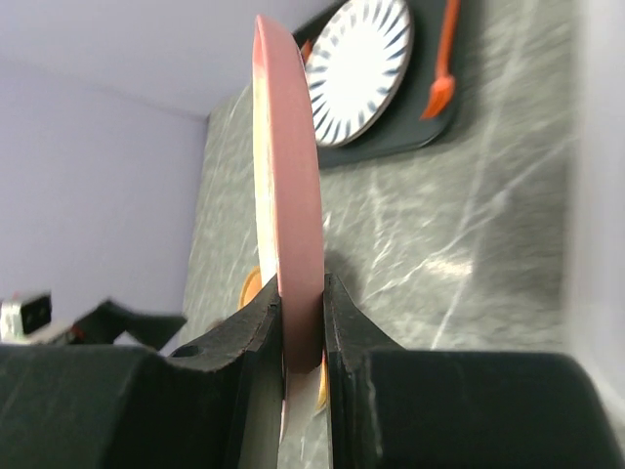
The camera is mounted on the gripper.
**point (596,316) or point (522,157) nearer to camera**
Point (596,316)

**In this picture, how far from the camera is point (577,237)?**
27.6 cm

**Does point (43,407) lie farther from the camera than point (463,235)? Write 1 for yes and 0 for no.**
0

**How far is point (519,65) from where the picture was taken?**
33.0 cm

